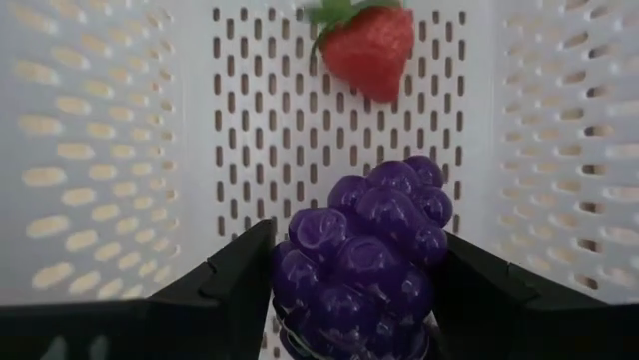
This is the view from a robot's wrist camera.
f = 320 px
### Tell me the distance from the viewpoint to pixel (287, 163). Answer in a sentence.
As far as I can tell, pixel (287, 163) is 125 mm from the camera.

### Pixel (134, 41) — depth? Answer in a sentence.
Along the camera's viewing axis, pixel (134, 41) is 91 mm out.

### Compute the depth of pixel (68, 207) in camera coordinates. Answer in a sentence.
The distance between the lens and pixel (68, 207) is 69 mm.

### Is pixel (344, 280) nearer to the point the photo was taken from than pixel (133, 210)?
Yes

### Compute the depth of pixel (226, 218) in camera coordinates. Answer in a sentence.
The camera sees pixel (226, 218) at a depth of 123 mm.

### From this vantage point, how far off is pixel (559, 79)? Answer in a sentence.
Pixel (559, 79) is at a depth of 102 mm.

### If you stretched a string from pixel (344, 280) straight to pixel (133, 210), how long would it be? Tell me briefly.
Straight-line distance, pixel (344, 280) to pixel (133, 210): 64 mm.

